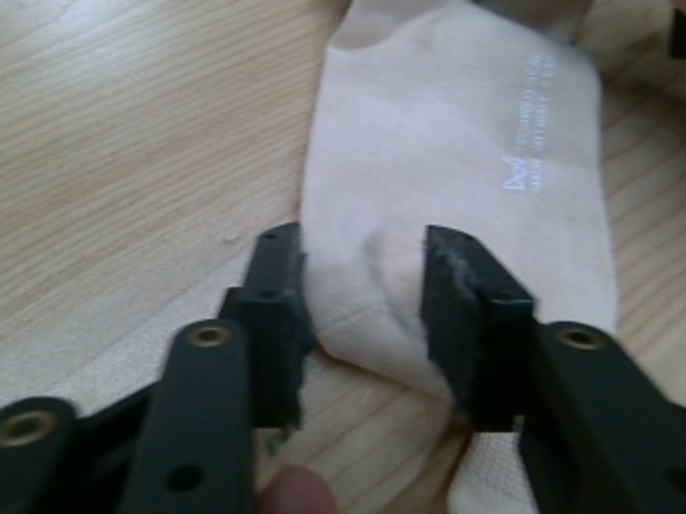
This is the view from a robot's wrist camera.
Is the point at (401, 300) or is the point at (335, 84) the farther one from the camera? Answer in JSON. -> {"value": "point at (335, 84)"}
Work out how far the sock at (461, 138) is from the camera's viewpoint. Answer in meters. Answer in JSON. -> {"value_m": 0.124}
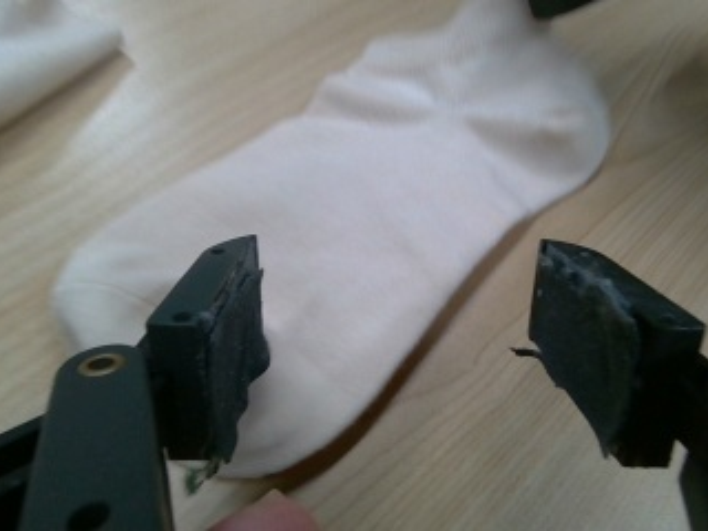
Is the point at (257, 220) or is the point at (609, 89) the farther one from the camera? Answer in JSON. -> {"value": "point at (609, 89)"}
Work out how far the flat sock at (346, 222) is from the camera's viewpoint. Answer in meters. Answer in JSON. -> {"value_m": 0.144}
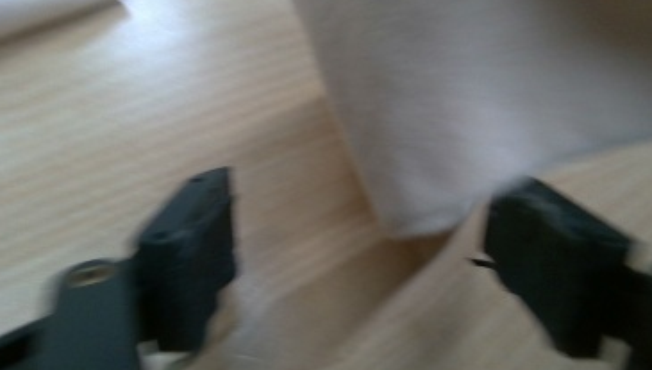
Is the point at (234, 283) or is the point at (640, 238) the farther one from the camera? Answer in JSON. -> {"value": "point at (640, 238)"}
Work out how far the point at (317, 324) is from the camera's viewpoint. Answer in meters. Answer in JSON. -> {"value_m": 0.107}
